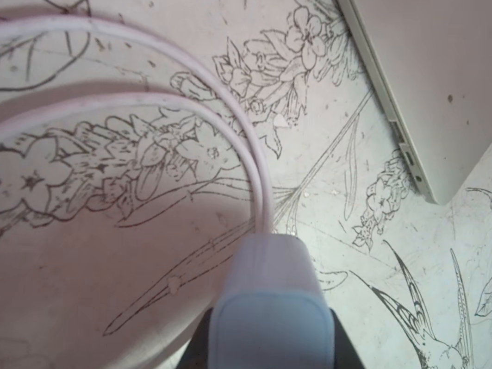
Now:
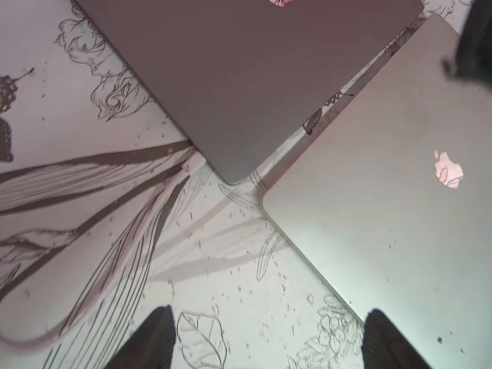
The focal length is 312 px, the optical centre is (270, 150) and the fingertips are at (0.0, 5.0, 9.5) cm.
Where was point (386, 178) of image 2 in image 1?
out of view
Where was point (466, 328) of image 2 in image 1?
[477, 102]
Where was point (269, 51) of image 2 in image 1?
out of view
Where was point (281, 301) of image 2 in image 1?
out of view
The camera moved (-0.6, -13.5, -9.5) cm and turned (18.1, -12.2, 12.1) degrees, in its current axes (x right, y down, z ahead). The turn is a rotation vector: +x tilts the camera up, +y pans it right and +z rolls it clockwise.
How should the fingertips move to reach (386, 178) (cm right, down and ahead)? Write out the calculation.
Same point in image 1: out of view, so can't triangulate
Depth: about 27.1 cm
Right of the camera: about 10.1 cm
Down from the camera: about 2.2 cm
From the fingertips = (right, down, depth) - fingertips = (10.1, 2.2, 27.1) - (0.0, 5.0, 9.5) = (10.1, -2.8, 17.6) cm
Between the fingers? no
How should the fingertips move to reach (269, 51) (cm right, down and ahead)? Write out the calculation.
Same point in image 1: out of view, so can't triangulate
Depth: about 27.7 cm
Right of the camera: about -0.1 cm
Down from the camera: about -8.2 cm
From the fingertips = (right, down, depth) - fingertips = (-0.1, -8.2, 27.7) - (0.0, 5.0, 9.5) = (-0.1, -13.2, 18.2) cm
Between the fingers? no
